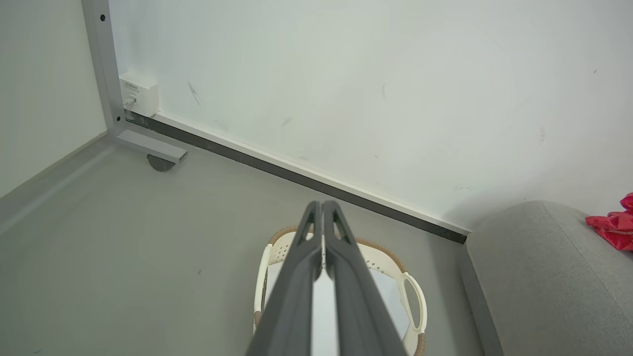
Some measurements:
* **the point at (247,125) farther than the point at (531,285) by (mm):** 216
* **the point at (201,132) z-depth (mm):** 722
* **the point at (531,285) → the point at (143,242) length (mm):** 823
